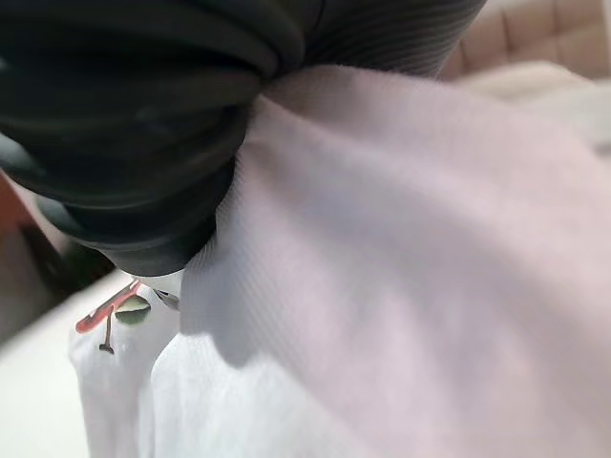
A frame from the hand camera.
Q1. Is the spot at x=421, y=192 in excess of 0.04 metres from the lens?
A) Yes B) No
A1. A)

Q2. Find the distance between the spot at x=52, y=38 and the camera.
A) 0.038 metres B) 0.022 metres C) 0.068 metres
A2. A)

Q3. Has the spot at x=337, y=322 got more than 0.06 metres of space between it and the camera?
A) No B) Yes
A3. B)

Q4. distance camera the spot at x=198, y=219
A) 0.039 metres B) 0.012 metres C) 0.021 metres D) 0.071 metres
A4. D)

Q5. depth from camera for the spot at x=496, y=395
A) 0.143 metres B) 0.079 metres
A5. B)

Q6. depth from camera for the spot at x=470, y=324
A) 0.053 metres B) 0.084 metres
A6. B)

